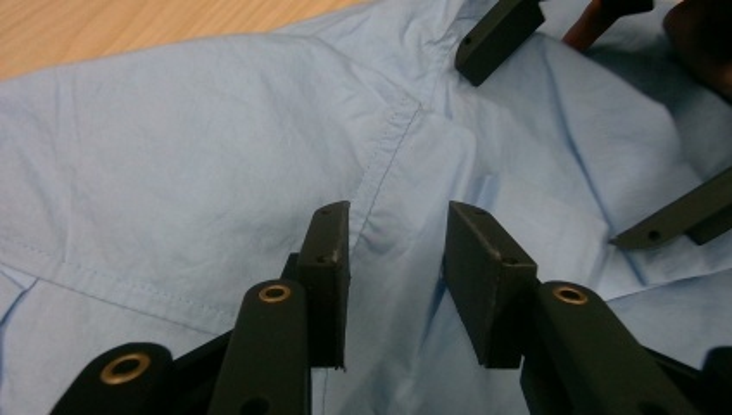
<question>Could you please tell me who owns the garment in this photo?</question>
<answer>I'm sorry, but the photo can't show who owns it.</answer>
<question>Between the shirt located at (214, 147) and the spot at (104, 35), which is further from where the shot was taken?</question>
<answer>spot at (104, 35)</answer>
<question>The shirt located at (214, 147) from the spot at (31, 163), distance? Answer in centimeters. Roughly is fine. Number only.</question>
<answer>5</answer>
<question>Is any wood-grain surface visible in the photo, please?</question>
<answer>Yes, it is.</answer>
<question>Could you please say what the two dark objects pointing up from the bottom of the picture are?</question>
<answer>Gripper fingers</answer>
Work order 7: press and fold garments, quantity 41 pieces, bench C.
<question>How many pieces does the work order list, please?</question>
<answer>41 pieces</answer>
